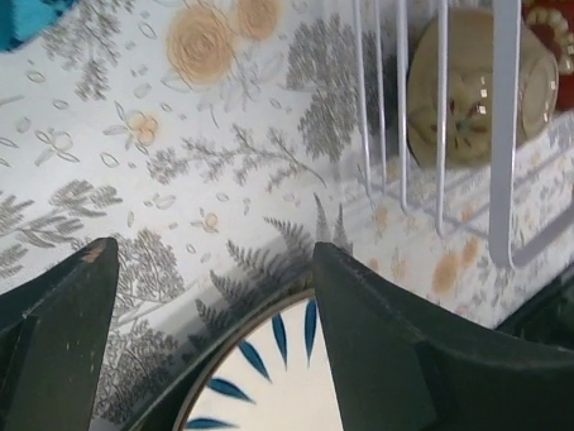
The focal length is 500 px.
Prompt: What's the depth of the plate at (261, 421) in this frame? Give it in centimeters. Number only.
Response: 30.1

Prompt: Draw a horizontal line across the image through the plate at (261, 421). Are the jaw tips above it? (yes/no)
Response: yes

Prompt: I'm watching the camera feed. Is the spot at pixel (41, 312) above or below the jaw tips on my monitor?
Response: below

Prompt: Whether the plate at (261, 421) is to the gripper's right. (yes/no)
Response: yes

